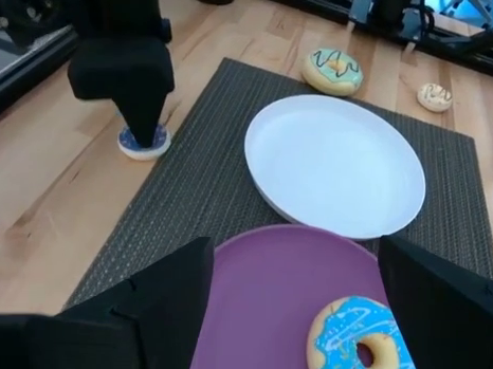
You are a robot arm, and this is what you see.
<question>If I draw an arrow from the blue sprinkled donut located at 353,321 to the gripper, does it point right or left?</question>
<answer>left</answer>
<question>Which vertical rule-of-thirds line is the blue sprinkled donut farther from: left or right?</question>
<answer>left</answer>
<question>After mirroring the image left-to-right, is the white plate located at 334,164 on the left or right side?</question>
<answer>left</answer>
